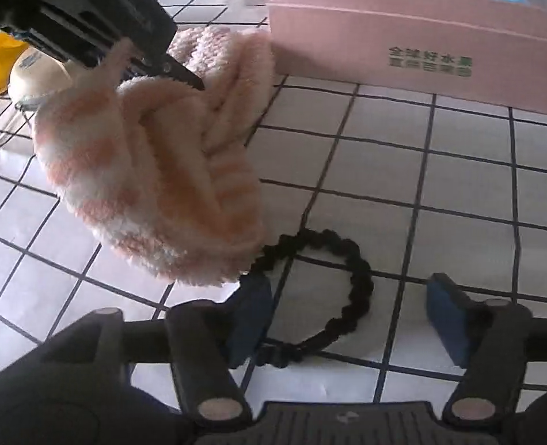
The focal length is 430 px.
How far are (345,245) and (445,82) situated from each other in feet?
0.396

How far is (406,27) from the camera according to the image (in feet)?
0.681

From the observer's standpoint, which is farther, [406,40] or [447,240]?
[406,40]

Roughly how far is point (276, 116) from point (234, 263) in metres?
0.111

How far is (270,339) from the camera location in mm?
162

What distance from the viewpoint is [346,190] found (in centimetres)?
20.2

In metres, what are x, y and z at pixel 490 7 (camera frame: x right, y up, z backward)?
(0.108, 0.109, -0.179)

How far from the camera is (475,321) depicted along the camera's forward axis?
0.095m

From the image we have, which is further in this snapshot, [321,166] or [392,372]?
[321,166]

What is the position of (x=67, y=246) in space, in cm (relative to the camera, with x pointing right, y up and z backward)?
(-10.8, -1.4, -20.7)

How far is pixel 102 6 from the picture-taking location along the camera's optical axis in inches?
4.60

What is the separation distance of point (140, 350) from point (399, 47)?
0.205 metres

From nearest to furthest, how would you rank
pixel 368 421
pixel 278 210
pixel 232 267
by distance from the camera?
pixel 368 421, pixel 232 267, pixel 278 210

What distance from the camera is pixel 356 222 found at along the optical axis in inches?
7.46

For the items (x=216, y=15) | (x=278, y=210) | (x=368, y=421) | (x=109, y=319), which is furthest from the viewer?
(x=216, y=15)

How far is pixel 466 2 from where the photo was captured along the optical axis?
0.599ft

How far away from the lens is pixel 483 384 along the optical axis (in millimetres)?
65

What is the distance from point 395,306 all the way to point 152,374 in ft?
0.331

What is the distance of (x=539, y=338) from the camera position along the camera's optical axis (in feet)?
0.256

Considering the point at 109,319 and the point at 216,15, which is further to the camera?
the point at 216,15

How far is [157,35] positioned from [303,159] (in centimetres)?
10.2

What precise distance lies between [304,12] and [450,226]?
0.145m

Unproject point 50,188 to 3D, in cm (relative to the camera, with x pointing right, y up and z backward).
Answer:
(-13.7, 1.8, -23.9)
